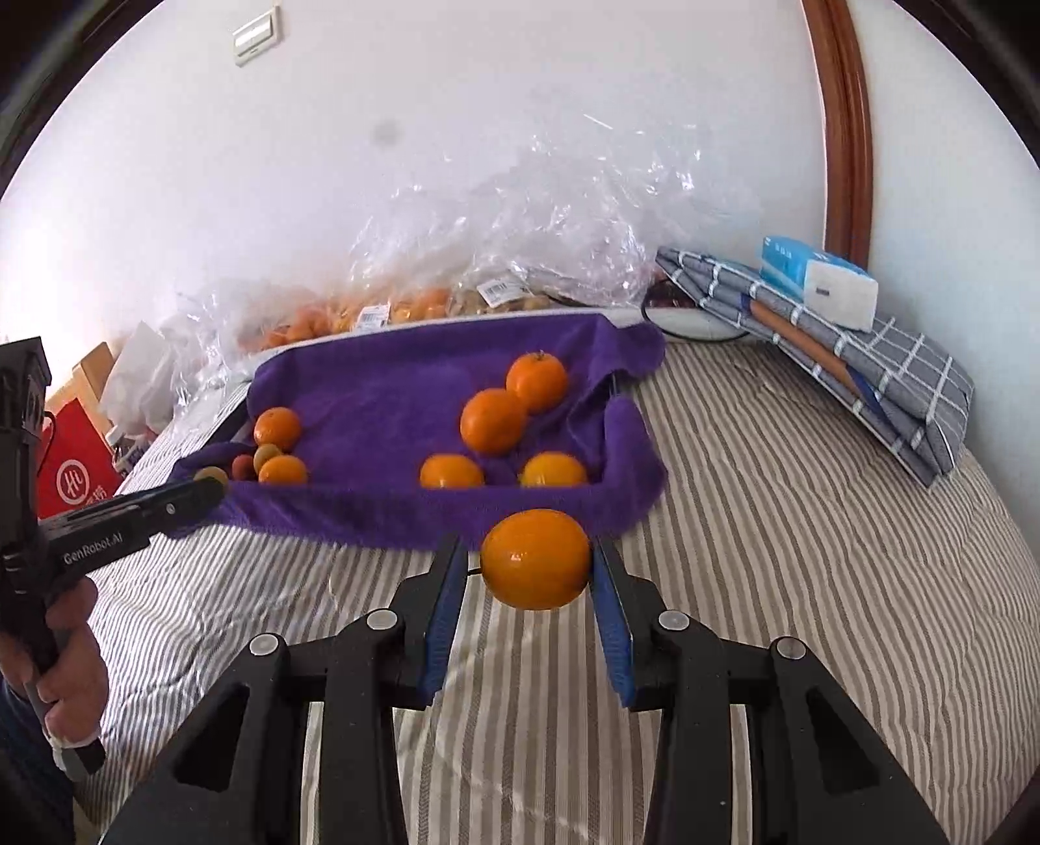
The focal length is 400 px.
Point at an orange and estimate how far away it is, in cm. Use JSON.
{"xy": [536, 558], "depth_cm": 10.6}
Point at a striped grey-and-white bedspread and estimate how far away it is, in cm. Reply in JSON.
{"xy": [785, 523], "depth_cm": 18.3}
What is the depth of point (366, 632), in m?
0.07
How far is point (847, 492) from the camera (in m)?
0.19
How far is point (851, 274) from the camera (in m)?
0.25
